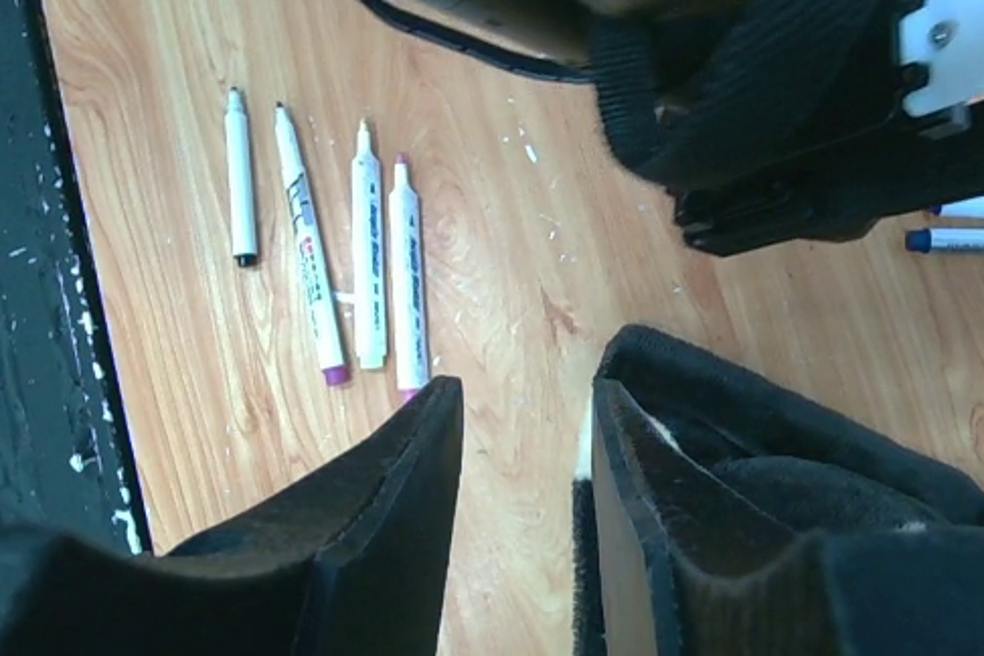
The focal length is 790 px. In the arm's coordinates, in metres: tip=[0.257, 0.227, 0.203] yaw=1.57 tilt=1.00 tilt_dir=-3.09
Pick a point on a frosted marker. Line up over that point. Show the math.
Frosted marker: pixel (310, 256)
Going straight down, the gripper lands at: (576, 400)
Error right in the image ≈ -0.116 m
Error up in the image ≈ 0.063 m
Image right, in the arm's axes = (cos(yaw), sin(yaw)) = (cos(1.57), sin(1.57)) = (0.001, 1.000)
Image up, in the arm's axes = (-sin(yaw), cos(yaw)) = (-1.000, 0.001)
Move = error right × image right + error up × image up = -0.116 × (0.001, 1.000) + 0.063 × (-1.000, 0.001) = (-0.063, -0.116) m
New position = tip + move = (0.257, 0.227) + (-0.063, -0.116) = (0.194, 0.111) m
Length of the move = √((-0.063)² + (-0.116)²) = 0.132 m
Lined up already (within 0.02 m)? 0.132 ≥ 0.02, so no
